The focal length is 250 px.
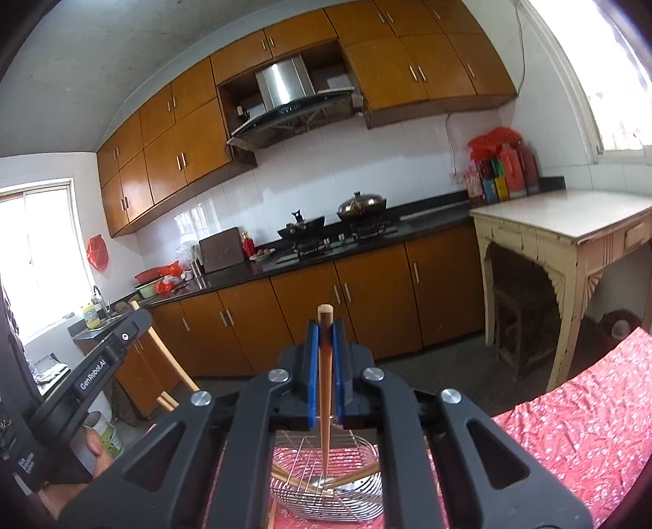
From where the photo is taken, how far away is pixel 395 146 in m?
1.610

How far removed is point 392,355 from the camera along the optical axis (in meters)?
1.429

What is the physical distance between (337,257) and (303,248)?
336 mm

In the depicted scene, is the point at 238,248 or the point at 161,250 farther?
the point at 161,250

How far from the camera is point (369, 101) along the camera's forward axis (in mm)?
1225

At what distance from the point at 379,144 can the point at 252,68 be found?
106.2 cm

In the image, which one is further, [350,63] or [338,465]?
[350,63]

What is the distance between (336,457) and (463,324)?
1284 millimetres

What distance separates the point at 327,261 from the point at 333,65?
1541 millimetres

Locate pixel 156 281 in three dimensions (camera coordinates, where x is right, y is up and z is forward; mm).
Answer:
(-1524, -143, 1895)

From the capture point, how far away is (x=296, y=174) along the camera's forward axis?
1770mm

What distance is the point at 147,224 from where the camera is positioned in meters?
2.048

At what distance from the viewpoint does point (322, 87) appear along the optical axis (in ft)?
5.106

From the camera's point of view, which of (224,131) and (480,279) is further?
(224,131)

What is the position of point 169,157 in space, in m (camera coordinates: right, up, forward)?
(-1.166, 0.813, 1.487)

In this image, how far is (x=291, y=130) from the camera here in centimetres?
153.9

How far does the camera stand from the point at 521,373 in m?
0.847
